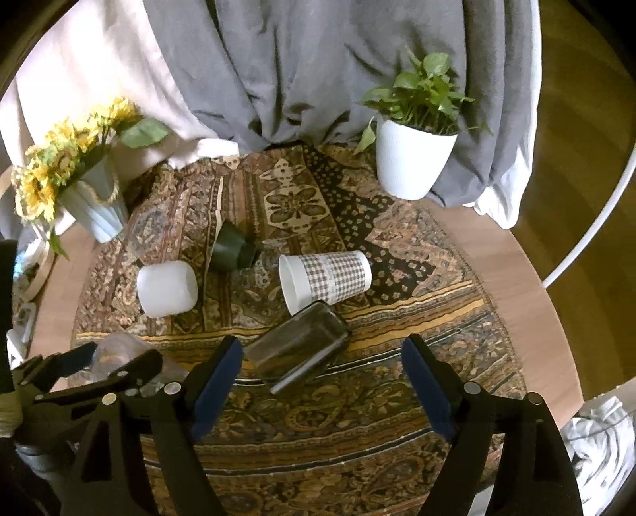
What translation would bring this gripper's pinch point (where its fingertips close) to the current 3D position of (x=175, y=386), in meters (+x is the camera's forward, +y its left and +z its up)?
(-0.059, 0.054, -0.005)

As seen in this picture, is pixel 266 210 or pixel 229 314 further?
pixel 266 210

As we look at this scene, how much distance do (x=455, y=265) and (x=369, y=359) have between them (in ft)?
0.667

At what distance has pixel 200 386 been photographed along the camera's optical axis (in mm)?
72

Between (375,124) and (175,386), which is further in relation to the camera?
(375,124)

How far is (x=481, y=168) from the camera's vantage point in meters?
0.330

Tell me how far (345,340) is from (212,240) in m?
0.262

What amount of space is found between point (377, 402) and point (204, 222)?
373mm

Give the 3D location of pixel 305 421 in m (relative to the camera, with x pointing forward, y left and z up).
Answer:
(0.215, 0.016, -0.151)

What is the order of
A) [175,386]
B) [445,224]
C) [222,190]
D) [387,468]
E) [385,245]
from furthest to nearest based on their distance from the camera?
[222,190], [445,224], [385,245], [387,468], [175,386]

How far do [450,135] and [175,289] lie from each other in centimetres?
43.5

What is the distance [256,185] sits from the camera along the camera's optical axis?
17.24 inches

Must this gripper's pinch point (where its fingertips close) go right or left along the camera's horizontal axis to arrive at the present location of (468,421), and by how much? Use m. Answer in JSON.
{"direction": "right", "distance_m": 0.044}

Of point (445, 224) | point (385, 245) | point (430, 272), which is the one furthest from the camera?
point (445, 224)

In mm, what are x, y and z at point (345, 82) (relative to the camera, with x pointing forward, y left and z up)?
(331, -42, 332)

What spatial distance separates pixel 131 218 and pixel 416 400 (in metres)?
0.587

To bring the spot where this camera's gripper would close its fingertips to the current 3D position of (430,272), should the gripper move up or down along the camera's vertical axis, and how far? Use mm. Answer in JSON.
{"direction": "up", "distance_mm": 36}

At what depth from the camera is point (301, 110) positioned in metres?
0.371

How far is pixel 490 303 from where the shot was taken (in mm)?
297

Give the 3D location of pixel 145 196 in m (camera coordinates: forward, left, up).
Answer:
(0.434, 0.402, 0.174)

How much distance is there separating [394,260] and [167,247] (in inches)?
14.14

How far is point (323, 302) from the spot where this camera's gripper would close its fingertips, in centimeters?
10.4

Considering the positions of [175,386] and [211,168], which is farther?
[211,168]

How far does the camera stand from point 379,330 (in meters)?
0.276

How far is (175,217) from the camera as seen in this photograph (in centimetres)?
38.5

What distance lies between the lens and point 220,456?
7.25 inches

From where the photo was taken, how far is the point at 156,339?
0.256 m
